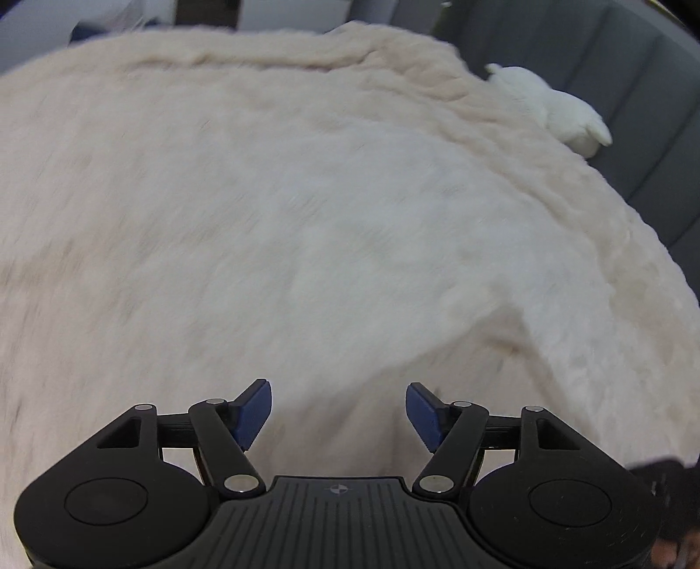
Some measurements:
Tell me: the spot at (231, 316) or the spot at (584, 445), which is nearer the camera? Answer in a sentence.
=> It looks like the spot at (584, 445) is nearer.
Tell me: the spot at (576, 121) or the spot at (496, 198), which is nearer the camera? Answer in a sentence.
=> It looks like the spot at (496, 198) is nearer.
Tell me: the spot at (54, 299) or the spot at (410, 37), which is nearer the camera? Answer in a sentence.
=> It looks like the spot at (54, 299) is nearer.
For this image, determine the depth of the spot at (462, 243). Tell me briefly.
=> Approximately 15.4 inches.
